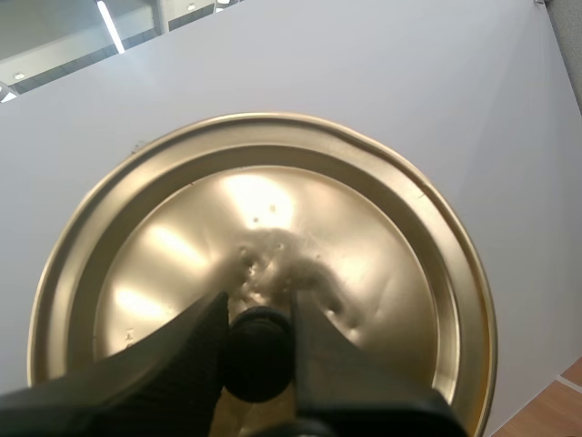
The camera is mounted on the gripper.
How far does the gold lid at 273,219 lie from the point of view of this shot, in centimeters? 14.3 cm
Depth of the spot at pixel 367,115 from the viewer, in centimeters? 49.4 cm
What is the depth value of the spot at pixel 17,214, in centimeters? 38.3 cm
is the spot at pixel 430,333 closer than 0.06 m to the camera nope
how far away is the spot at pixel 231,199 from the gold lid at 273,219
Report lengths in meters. 0.019 m
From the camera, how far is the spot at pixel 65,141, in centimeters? 38.9 cm
